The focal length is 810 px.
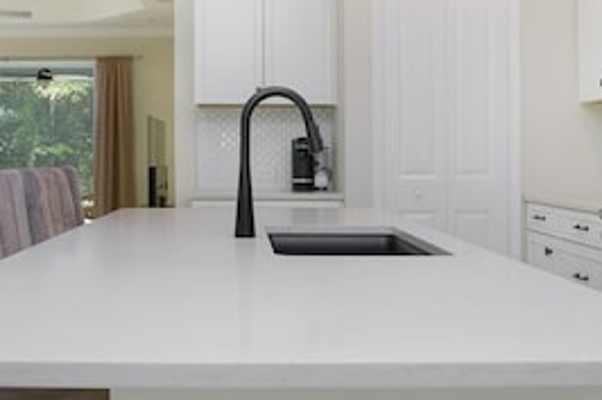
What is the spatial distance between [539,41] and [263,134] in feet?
5.47

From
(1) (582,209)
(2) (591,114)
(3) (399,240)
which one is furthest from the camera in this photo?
(2) (591,114)

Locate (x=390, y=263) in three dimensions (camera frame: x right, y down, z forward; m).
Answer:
(0.16, 0.12, 1.52)

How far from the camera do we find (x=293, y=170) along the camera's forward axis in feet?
15.8

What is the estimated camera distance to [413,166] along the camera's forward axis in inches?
172

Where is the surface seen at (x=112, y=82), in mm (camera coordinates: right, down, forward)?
(-2215, -1379, 9245)

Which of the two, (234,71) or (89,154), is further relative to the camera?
(89,154)

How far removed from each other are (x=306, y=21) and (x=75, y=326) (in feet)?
13.0

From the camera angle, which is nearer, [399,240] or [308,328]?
[308,328]

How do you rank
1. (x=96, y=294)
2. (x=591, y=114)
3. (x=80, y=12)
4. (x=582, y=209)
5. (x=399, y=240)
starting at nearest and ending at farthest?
(x=96, y=294) < (x=399, y=240) < (x=582, y=209) < (x=591, y=114) < (x=80, y=12)

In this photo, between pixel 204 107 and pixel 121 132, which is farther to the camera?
pixel 121 132

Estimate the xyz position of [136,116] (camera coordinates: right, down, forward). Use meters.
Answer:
(-1.95, -1.00, 9.42)

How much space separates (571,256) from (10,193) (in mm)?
2539

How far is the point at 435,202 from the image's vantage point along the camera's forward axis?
4.38 m

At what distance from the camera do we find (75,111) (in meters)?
9.63

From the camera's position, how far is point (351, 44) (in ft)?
14.2

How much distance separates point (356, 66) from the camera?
4342mm

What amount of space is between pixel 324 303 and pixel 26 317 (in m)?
0.39

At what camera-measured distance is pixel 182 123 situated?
4905 mm

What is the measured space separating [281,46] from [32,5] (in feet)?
16.5

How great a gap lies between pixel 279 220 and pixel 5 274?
1.20 metres

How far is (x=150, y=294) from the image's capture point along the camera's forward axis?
117 centimetres

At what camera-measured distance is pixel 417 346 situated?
87 centimetres
